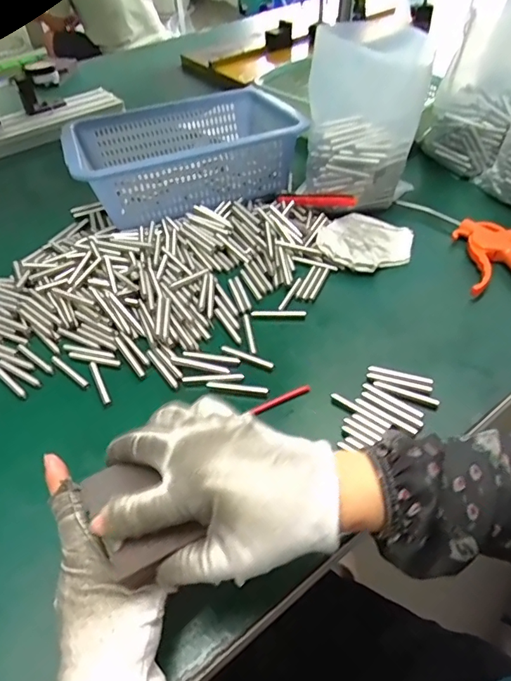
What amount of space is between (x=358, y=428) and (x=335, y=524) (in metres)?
0.16

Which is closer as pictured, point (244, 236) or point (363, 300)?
point (363, 300)

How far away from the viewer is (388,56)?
51.1 centimetres

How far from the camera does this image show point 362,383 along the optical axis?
1.461 ft

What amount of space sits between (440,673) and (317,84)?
65.8 cm

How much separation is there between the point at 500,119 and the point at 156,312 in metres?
0.55

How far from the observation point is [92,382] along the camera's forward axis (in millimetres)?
465

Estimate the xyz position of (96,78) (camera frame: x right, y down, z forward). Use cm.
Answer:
(-73.1, -120.7, 218.8)

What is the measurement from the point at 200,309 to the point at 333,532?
0.32m

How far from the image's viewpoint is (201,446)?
0.890ft

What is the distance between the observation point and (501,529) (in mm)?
268

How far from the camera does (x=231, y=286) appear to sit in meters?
0.56

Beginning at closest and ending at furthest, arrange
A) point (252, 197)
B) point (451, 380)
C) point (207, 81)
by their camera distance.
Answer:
point (451, 380) → point (252, 197) → point (207, 81)

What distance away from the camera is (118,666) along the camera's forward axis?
256 millimetres

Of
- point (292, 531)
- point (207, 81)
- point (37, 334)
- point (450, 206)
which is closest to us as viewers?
point (292, 531)

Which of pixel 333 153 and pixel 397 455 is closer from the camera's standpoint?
pixel 397 455

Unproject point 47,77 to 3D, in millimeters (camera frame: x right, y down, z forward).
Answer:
(-384, -486, 876)

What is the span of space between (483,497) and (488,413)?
0.18 meters

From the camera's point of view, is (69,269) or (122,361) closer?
(122,361)

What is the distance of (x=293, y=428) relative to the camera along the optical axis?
1.419 feet

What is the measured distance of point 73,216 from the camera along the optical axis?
2.283 feet

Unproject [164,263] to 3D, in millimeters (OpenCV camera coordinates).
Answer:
(-109, -93, 571)

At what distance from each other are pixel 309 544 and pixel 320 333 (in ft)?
0.89
